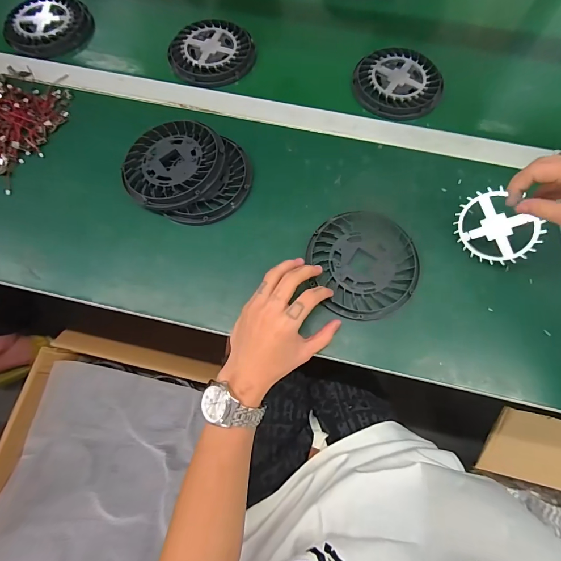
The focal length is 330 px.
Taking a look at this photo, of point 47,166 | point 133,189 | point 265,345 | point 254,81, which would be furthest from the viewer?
point 254,81

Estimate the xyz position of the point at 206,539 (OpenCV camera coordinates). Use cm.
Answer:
(-6.8, 24.3, 33.4)

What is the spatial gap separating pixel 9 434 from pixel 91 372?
163 mm

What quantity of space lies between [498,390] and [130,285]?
0.435m

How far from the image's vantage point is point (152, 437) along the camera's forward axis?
74.7 centimetres

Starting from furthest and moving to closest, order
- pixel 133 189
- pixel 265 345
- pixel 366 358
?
pixel 133 189
pixel 366 358
pixel 265 345

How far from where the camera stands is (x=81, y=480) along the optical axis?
73.2 cm

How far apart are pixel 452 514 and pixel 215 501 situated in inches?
9.39

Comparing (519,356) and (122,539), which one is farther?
(122,539)

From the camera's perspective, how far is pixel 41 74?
52.3cm

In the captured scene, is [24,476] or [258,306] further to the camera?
[24,476]

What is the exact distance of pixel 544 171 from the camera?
289mm

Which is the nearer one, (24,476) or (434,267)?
(434,267)

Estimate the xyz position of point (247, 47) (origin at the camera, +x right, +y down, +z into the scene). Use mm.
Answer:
(-51, -369, 508)

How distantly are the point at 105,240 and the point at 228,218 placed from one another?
0.563 ft

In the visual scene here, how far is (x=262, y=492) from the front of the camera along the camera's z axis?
44.1 centimetres

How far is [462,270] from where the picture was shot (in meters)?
0.384

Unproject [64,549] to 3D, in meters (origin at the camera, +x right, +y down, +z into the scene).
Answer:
(-0.411, 0.513, 0.700)

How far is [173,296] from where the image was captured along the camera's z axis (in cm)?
41.3

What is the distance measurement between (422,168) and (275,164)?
201mm

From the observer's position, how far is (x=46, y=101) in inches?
19.87

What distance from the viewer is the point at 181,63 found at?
0.507m

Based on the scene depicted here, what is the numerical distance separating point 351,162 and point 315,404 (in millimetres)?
360
